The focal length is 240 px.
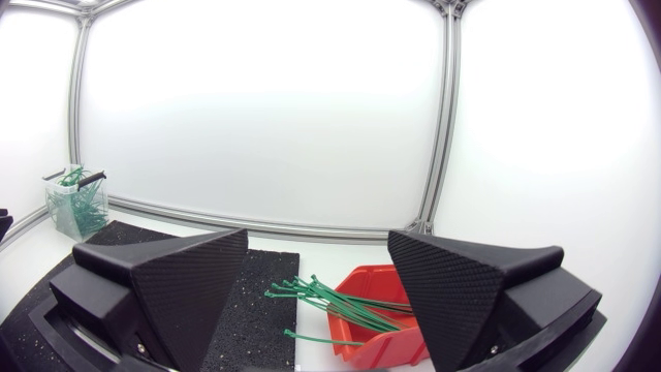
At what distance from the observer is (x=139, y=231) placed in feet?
1.653

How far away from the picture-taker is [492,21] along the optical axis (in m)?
0.353

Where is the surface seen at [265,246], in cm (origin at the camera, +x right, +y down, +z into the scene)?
(-14.6, 19.2, 59.5)

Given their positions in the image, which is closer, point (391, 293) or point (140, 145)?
point (391, 293)

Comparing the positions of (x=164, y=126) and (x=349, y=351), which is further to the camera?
(x=164, y=126)

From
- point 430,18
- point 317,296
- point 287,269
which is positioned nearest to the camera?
point 317,296

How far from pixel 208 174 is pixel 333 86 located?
42.8 centimetres

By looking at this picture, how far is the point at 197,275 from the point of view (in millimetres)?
62

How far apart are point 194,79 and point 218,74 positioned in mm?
76

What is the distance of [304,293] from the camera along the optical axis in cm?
33.6

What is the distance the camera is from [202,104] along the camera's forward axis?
0.574m

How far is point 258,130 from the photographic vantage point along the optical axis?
1.977 ft

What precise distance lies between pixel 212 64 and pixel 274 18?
0.687ft

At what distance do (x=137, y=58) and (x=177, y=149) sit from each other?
1.140 ft

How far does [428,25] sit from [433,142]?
1.165ft

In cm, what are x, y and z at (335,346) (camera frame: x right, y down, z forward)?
(2.0, 24.2, 26.5)

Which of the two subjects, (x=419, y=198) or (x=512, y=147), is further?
(x=419, y=198)

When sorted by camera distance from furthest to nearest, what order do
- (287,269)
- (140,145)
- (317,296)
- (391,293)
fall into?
(140,145), (287,269), (391,293), (317,296)

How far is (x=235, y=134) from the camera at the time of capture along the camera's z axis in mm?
603

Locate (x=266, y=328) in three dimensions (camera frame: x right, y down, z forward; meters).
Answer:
(-0.090, 0.257, 0.325)

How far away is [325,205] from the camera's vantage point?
2.190ft

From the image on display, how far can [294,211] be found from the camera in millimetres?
669

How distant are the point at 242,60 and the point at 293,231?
19.30 inches
